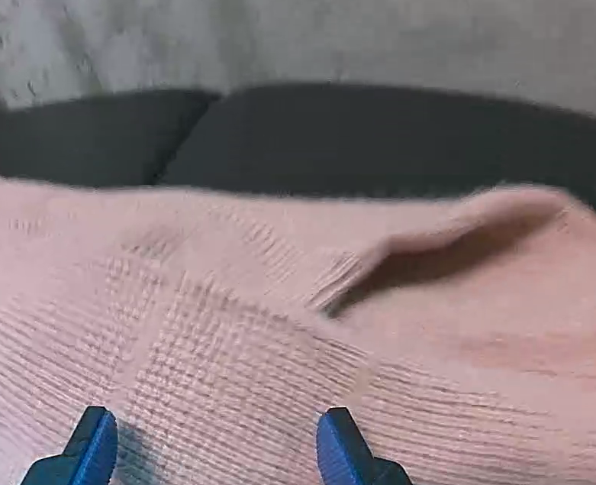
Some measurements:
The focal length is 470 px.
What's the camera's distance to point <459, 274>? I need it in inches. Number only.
6.4

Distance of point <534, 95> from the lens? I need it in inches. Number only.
11.9

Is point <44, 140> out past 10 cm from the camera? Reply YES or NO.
YES

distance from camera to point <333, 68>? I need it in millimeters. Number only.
345

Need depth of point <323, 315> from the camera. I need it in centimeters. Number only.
14.1

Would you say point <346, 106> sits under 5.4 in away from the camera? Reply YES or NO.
NO

